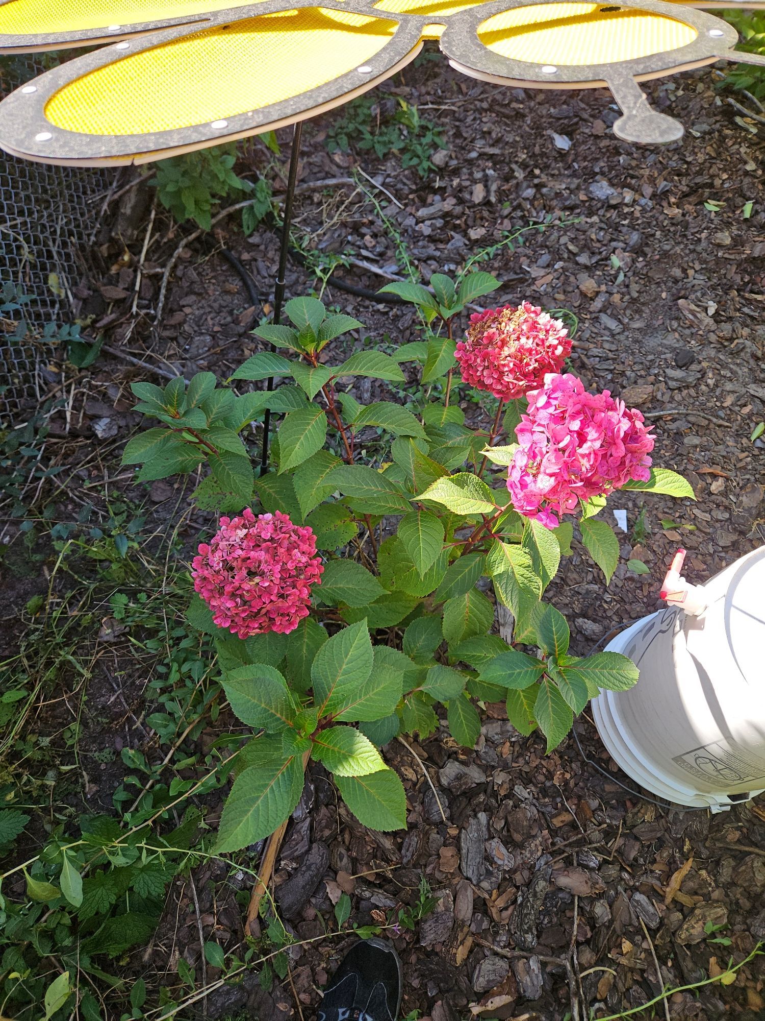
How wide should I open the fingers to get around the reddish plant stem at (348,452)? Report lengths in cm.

Just about 0.7 centimetres.

